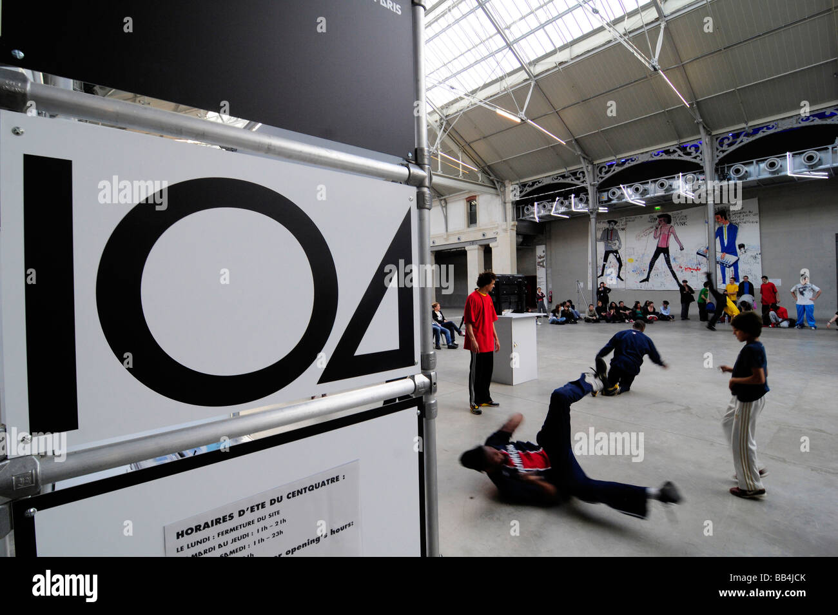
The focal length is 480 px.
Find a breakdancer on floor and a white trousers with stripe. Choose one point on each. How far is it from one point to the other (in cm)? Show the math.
Breakdancer on floor: pixel (555, 461), depth ≈ 338.4 cm
White trousers with stripe: pixel (744, 439), depth ≈ 355.4 cm
Offset across the image ≈ 145.8 cm
Depth offset = 355.4 − 338.4 = 17.0 cm
Straight-line distance = √(offset across the image² + depth offset²) = √(145.8² + 17.0²) = 146.8 cm
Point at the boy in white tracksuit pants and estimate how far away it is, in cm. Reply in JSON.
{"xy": [746, 404], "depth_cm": 358.3}
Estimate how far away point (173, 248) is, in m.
1.352
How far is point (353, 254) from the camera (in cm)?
170.2
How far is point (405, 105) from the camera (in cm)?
185.9
